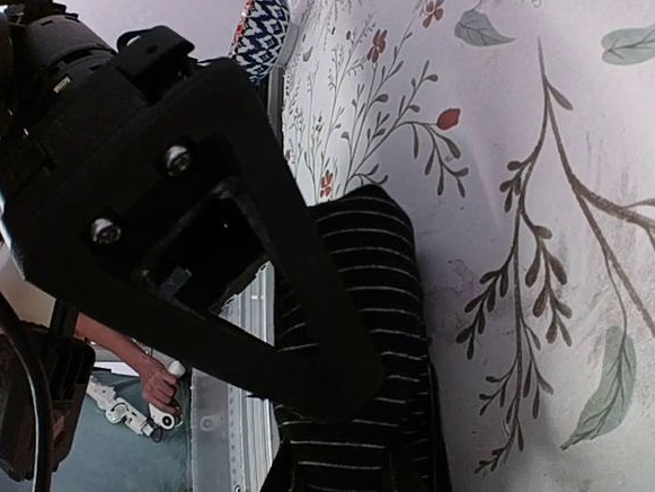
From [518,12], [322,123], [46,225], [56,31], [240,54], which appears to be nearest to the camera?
[46,225]

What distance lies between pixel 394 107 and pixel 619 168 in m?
0.102

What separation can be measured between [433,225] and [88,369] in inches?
5.25

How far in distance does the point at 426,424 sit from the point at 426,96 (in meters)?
0.108

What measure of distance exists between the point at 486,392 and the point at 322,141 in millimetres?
172

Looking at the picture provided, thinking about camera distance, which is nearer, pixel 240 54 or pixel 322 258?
pixel 322 258

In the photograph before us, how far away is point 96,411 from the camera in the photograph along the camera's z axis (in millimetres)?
694

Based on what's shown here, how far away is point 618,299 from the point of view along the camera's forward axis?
0.058 meters

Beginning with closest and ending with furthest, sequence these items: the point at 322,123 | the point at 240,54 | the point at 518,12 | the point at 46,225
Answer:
the point at 46,225 < the point at 518,12 < the point at 322,123 < the point at 240,54

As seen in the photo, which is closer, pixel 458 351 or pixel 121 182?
pixel 121 182

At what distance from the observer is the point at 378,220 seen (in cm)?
9.6

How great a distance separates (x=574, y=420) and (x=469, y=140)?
0.263 feet

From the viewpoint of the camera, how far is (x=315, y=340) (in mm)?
79

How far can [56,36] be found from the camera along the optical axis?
0.116m

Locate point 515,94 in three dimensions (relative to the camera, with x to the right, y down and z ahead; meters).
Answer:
(0.050, -0.041, 0.090)

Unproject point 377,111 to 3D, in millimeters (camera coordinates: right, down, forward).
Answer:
(22, -60, 162)

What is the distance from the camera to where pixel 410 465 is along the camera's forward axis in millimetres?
70

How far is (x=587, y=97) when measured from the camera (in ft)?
0.225

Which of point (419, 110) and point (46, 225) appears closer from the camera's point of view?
point (46, 225)

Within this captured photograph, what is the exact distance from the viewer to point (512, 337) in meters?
0.081

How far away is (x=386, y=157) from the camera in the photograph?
0.149m

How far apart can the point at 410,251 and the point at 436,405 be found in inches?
1.69

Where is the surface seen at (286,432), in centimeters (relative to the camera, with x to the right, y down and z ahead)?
(-0.9, 4.1, 7.8)
